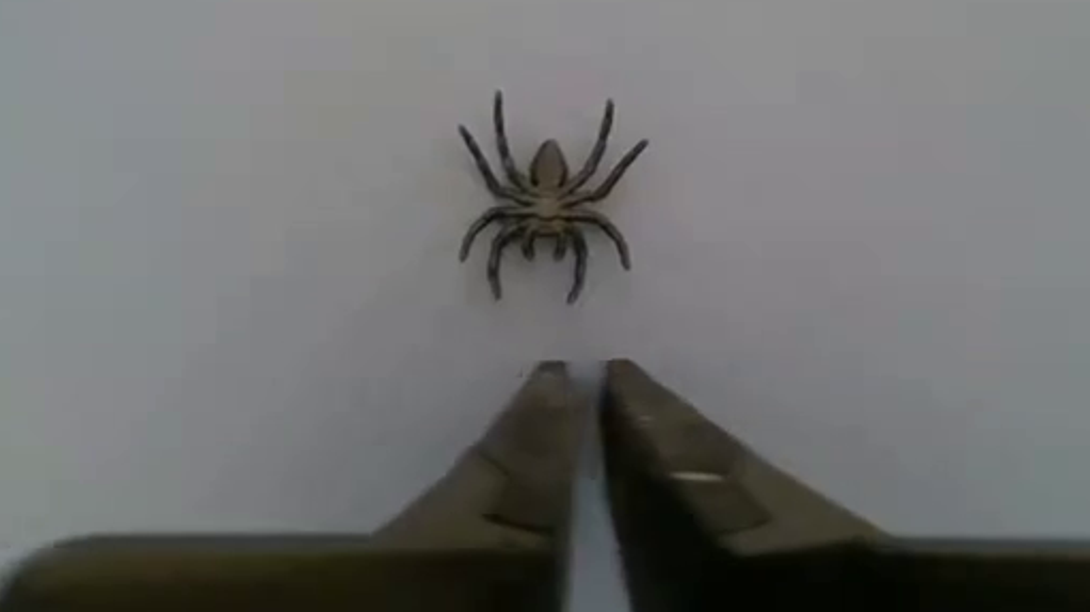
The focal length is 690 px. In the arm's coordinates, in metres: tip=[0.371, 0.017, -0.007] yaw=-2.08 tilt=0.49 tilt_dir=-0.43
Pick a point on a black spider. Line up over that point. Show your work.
Black spider: at (549, 220)
Where the gripper would land: (585, 395)
Gap right in the picture ≈ -0.006 m
Gap up in the picture ≈ 0.027 m
Picture right, in the arm's axes = (cos(yaw), sin(yaw)) = (cos(-2.08), sin(-2.08)) = (-0.487, -0.873)
Picture up, in the arm's axes = (-sin(yaw), cos(yaw)) = (0.873, -0.487)
Move = gap right · picture right + gap up · picture up = -0.006 · (-0.487, -0.873) + 0.027 · (0.873, -0.487) = (0.026, -0.008) m
Target = tip + move = (0.371, 0.017) + (0.026, -0.008) = (0.397, 0.009) m
Length of the move = √(0.026² + (-0.008)²) = 0.027 m
Already lined up (within 0.02 m)? 0.027 ≥ 0.02, so no
